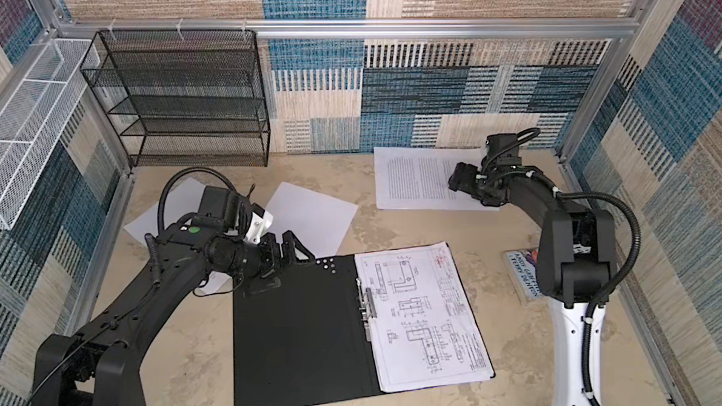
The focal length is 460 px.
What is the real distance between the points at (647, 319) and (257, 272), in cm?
83.5
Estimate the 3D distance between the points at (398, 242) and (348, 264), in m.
0.133
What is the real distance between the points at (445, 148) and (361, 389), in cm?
69.6
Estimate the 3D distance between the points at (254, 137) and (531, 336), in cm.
71.4
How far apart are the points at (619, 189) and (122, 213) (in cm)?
118.7
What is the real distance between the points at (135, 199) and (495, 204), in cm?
87.0
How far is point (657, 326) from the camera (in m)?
0.946
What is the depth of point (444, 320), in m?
0.934
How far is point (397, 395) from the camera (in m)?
0.851
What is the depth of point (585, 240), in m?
0.698
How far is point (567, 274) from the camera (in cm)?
65.3
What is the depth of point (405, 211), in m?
1.091
